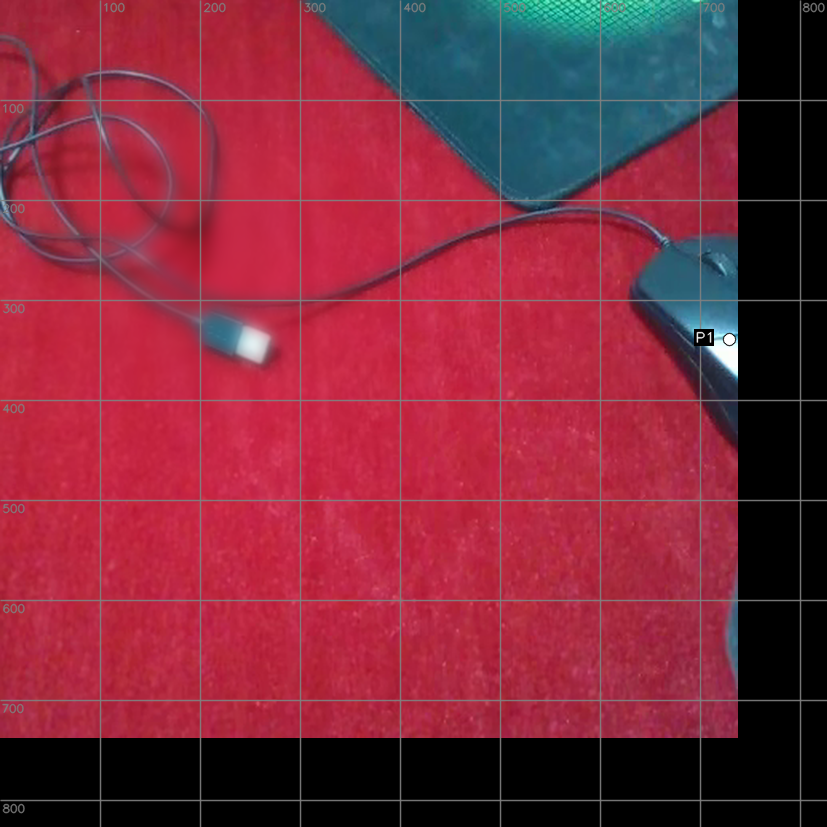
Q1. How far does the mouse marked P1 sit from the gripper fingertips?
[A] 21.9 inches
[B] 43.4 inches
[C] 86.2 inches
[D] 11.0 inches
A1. [D]

